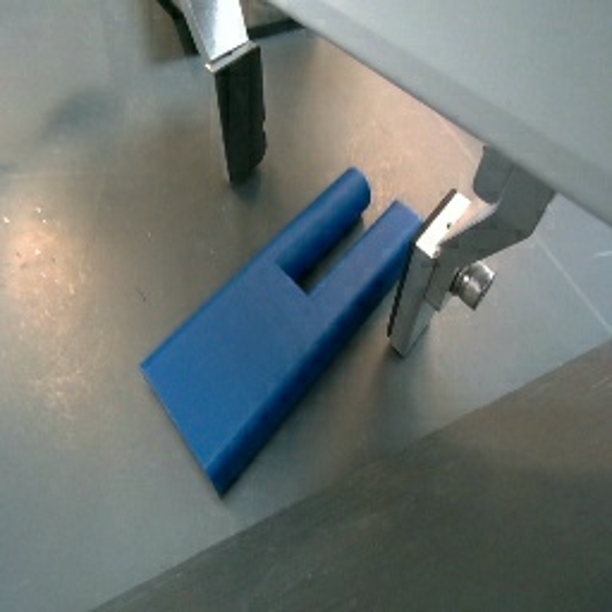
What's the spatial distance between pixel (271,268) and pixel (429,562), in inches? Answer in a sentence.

As the crow flies, pixel (271,268) to pixel (429,562) is 3.2 in.

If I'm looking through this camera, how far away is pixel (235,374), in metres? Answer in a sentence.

Pixel (235,374) appears at a camera distance of 0.109 m.

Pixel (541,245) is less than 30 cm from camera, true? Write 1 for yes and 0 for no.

1

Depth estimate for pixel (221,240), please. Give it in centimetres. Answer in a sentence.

The estimated depth of pixel (221,240) from the camera is 15.4 cm.

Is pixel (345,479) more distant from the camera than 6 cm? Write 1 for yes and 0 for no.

1

